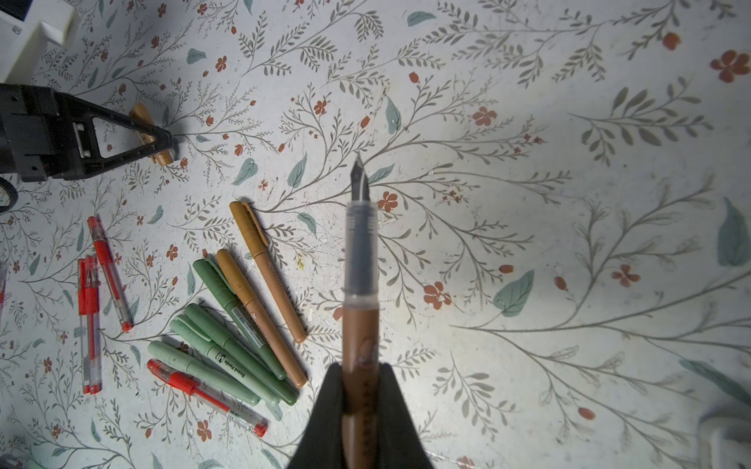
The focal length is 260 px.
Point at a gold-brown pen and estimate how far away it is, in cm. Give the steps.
Pixel: (246, 220)
Endpoints: (237, 201), (303, 341)
Apparent size = √((303 - 237)² + (341 - 201)²) = 155 px
True size ≈ 13.4 cm
Depth = focal length × true size / apparent size = 260 × 13.4 / 155 = 22.5 cm
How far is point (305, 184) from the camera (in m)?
0.238
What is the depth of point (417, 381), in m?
0.190
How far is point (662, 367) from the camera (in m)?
0.147
